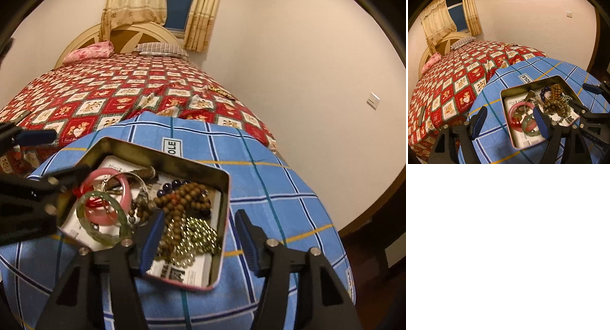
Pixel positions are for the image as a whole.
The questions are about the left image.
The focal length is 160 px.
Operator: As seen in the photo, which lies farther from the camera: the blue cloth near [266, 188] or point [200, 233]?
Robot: blue cloth near [266, 188]
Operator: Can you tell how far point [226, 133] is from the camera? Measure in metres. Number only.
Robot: 0.287
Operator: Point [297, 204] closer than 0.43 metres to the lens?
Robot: Yes
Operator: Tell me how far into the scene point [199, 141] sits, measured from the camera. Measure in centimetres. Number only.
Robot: 25.7
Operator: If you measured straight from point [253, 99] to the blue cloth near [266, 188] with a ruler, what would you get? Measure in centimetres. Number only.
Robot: 121.4
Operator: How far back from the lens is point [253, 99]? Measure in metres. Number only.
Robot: 1.173
